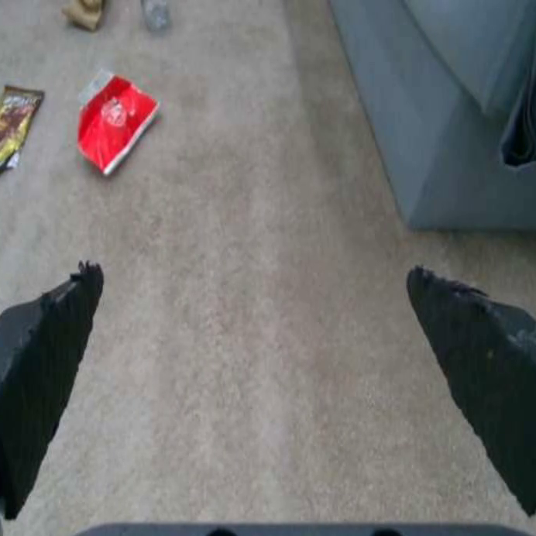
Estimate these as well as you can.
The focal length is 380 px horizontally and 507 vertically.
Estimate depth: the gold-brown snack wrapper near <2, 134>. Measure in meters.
Somewhere near 0.638 meters.
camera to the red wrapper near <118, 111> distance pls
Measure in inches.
Estimated at 24.5 inches.
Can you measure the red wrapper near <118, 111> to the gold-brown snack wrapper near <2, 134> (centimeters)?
About 20.5 centimeters.
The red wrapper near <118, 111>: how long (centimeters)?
It measures roughly 13.8 centimeters.
